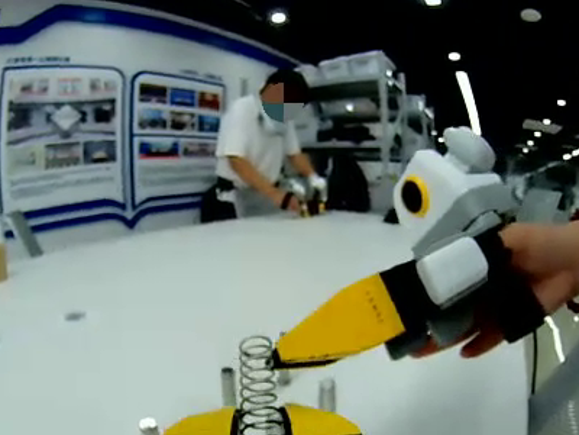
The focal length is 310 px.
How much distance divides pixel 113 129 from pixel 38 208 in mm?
793

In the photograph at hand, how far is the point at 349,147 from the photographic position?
2.443 metres

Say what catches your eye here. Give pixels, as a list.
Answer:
- spring (258,384)

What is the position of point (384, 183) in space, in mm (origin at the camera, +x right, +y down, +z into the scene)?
(774, -291, 2426)

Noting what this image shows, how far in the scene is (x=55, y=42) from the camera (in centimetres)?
144.2

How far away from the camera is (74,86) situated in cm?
163.9

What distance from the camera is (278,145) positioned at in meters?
1.626

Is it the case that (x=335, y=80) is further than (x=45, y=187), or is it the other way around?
(x=335, y=80)

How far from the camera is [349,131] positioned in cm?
240.9

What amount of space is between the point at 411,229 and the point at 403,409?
0.575ft

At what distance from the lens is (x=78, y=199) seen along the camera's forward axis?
5.874ft

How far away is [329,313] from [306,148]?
8.586 feet

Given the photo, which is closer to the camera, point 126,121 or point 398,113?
point 126,121

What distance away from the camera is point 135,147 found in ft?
6.953

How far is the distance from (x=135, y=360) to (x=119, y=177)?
210.2cm

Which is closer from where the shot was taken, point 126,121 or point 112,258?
point 112,258

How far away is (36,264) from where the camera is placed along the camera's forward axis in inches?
26.47

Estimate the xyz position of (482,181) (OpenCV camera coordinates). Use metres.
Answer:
(0.121, -0.026, 0.165)
